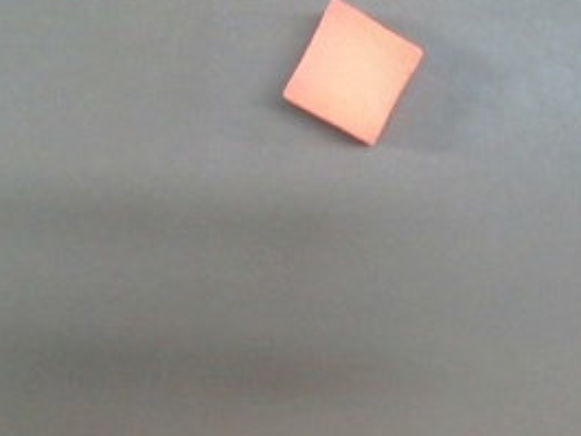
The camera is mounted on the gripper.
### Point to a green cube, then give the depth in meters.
I don't see the green cube anywhere in the frame.

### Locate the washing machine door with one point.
I can't see the washing machine door here.

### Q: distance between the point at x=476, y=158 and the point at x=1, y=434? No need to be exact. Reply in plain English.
Roughly 0.39 m.

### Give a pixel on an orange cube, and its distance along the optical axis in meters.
x=351, y=73, 0.52 m

